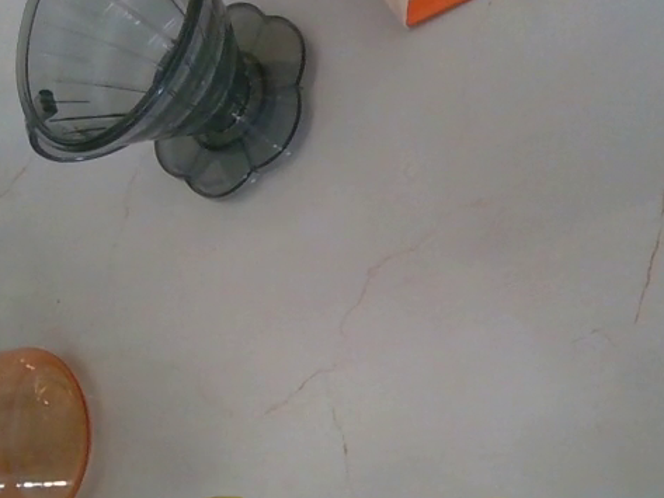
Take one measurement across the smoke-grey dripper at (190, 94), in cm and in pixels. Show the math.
Real span ≈ 11.9 cm
Opposite edges: (18, 94), (301, 94)
Span in the image = 301 − 18 = 283 px
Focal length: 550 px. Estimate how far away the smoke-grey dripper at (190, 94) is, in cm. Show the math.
Depth = focal length × real span / span in the image = 550 × 11.9 / 283 = 23.1 cm
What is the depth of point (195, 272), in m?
0.285
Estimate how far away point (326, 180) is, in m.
0.252
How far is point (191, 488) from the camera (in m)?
0.274
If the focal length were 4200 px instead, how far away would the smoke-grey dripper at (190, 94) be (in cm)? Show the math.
Depth = focal length × real span / span in the image = 4200 × 11.9 / 283 = 176.6 cm
